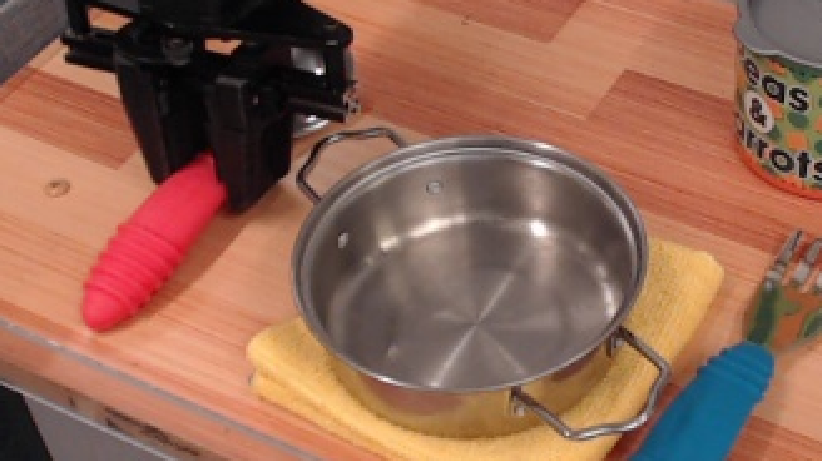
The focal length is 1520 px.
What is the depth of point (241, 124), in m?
0.464
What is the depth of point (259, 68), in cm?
46.0
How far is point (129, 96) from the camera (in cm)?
47.5
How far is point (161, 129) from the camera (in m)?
0.482
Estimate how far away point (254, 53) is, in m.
0.462
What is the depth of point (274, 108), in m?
0.470
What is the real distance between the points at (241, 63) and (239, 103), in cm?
1.3
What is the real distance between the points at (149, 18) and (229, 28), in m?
0.027
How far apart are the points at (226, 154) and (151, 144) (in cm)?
2.8
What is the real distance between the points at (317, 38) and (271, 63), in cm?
2.4
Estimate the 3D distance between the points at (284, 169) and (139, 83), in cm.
5.5
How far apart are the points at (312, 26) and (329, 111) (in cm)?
2.6
